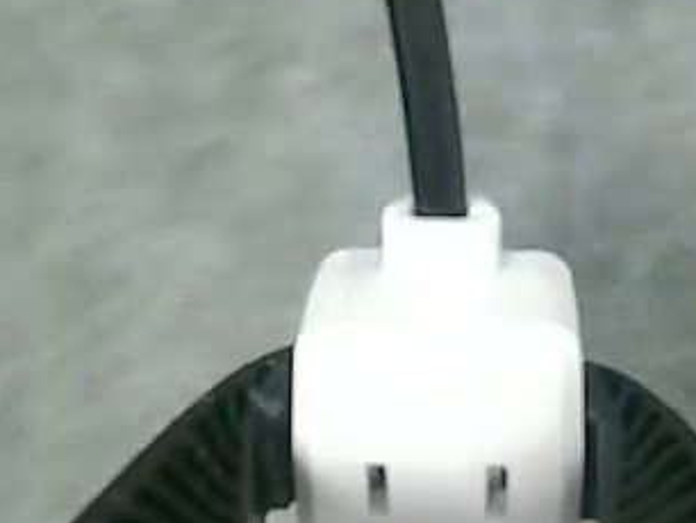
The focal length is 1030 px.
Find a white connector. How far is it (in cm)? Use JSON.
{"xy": [437, 349], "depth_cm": 11.2}
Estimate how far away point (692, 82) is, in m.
0.215
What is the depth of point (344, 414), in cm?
11.1
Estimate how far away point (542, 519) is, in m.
0.113
